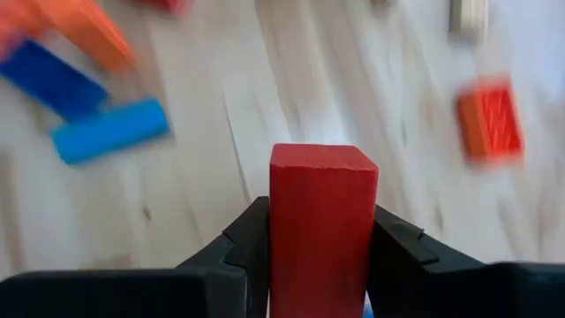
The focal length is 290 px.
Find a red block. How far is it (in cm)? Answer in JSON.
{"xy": [324, 176], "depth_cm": 7.5}
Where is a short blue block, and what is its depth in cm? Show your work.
Pixel: (46, 78)
Endpoints: (13, 55), (96, 111)
Apparent size = √((96 − 13)² + (111 − 55)²) = 100 px
Real size ≈ 7.2 cm
Depth = focal length × real size / apparent size = 290 × 7.2 / 100 = 20.9 cm
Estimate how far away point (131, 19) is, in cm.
23.6
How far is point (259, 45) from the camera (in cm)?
24.3
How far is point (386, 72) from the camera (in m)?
0.249
